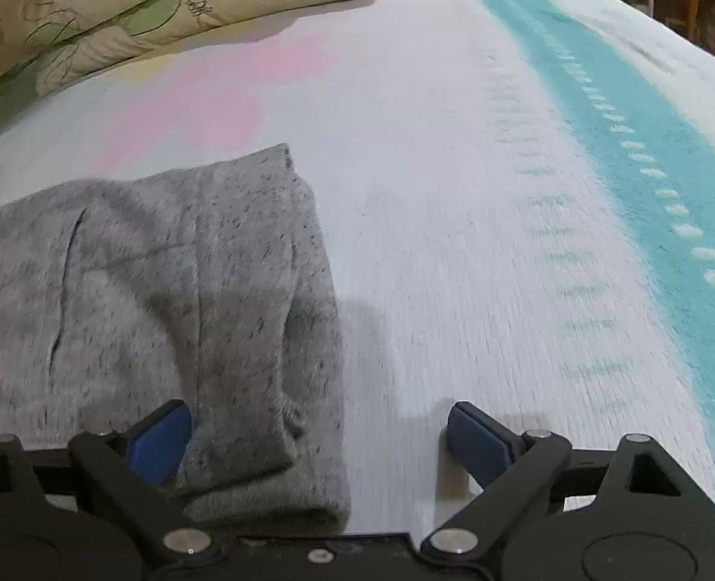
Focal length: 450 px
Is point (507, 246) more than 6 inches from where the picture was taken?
Yes
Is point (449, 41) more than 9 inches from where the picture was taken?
Yes
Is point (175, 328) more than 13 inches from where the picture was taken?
No
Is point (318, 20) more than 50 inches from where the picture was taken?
No
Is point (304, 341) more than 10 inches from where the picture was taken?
No
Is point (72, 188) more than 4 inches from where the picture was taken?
Yes
